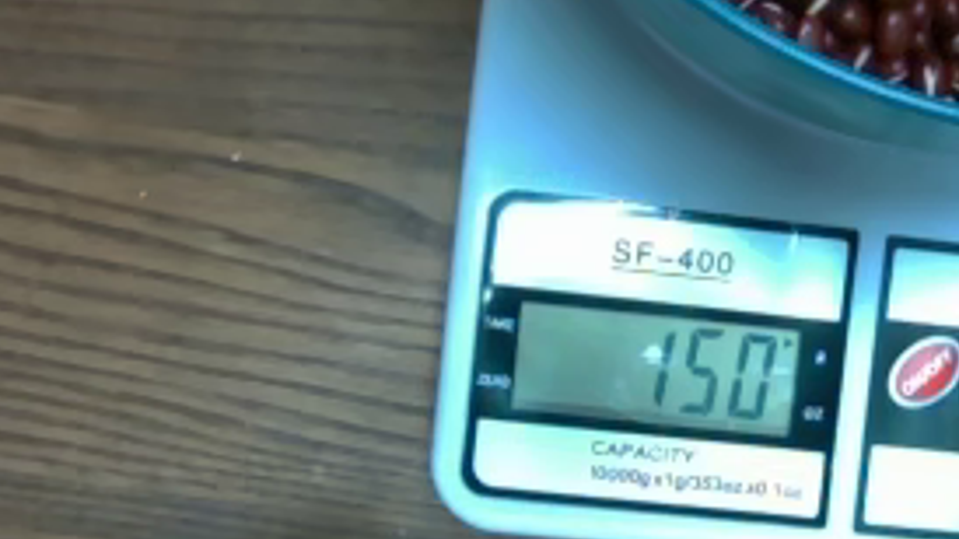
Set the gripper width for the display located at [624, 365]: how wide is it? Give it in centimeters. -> 1.9 cm.
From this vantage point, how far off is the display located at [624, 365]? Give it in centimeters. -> 21.0 cm.
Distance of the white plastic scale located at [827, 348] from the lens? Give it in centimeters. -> 21.2 cm.
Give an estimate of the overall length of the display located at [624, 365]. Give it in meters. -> 0.051 m.
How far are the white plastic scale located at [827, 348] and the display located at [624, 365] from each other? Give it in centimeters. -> 3.8 cm.
